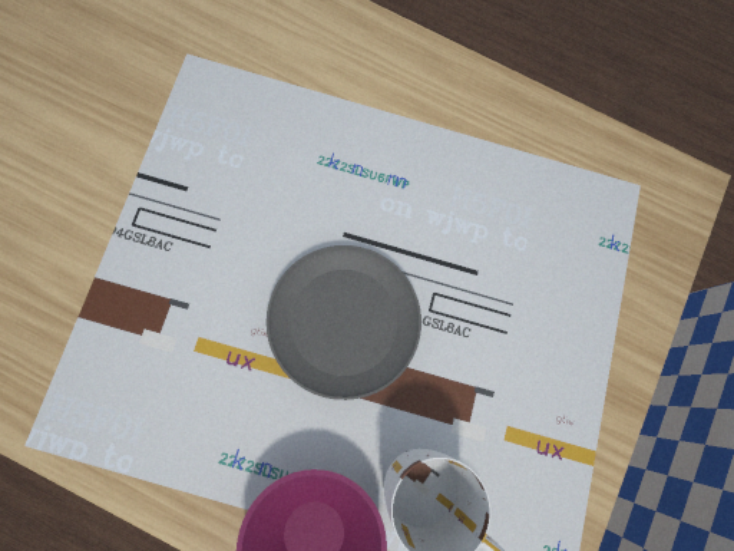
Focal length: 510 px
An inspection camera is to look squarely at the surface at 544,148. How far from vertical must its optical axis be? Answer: 0°
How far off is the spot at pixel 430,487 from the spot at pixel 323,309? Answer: 0.201 meters
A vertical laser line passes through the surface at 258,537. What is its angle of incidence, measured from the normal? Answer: 56°
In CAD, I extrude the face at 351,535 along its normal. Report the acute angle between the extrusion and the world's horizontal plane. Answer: 40°
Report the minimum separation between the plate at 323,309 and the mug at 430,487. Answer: 0.062 meters
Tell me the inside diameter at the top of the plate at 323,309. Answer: 0.150 meters
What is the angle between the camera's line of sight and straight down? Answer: 13°
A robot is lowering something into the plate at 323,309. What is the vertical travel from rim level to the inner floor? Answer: 0.012 meters
